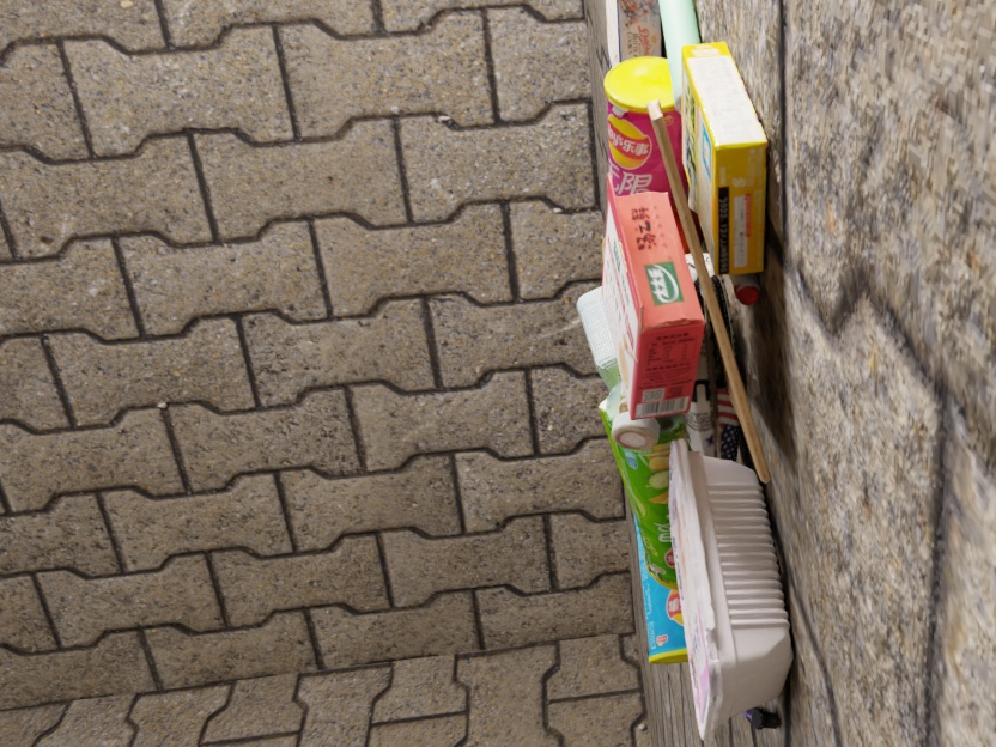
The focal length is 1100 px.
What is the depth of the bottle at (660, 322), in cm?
83.8
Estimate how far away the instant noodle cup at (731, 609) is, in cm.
73.3
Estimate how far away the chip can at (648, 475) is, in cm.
90.8
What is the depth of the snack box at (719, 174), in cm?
66.6
